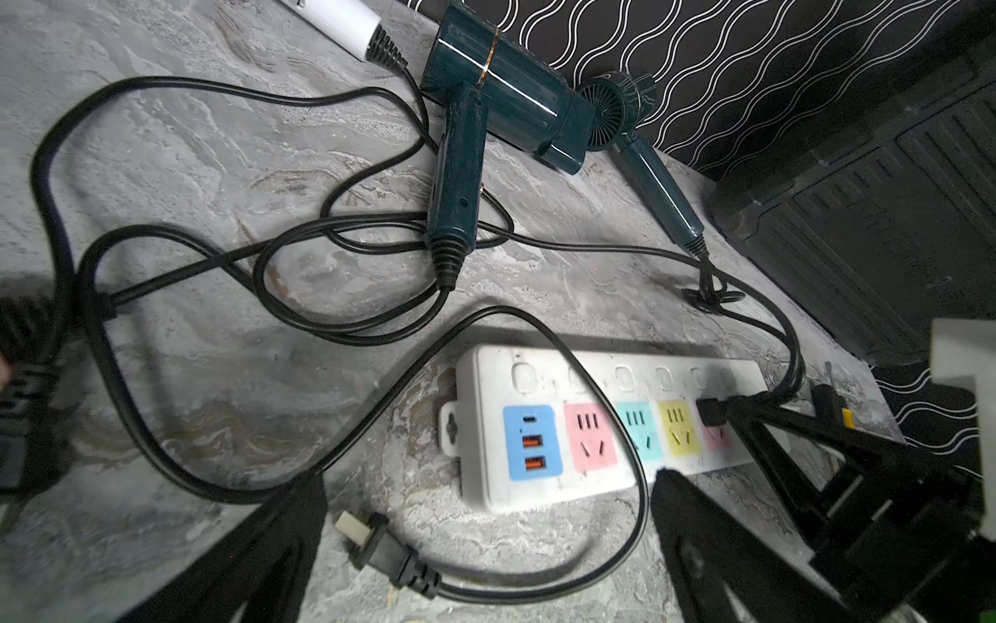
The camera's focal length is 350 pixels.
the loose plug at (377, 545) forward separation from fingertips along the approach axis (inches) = 0.8
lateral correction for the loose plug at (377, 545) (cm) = left by 4.6
